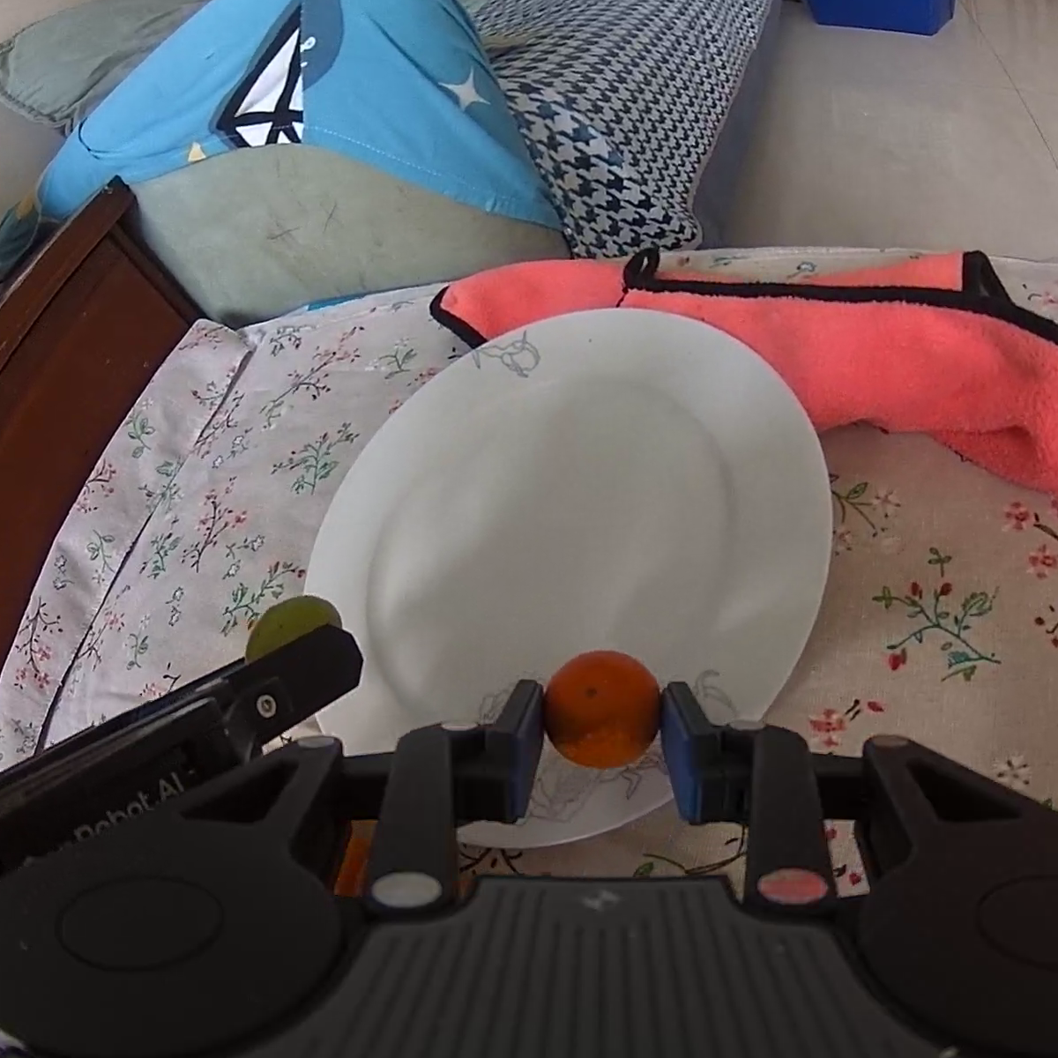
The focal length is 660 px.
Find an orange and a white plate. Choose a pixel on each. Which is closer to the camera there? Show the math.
Orange: at (599, 699), depth ≈ 12.9 cm
White plate: at (599, 480), depth ≈ 23.4 cm
Compare the depths: 12.9 < 23.4
Answer: orange
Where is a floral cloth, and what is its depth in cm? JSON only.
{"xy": [996, 624], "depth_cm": 17.2}
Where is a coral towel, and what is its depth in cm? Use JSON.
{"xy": [927, 346], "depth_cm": 17.8}
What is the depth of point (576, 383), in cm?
25.3
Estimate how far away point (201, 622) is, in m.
0.288
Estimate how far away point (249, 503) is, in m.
0.324
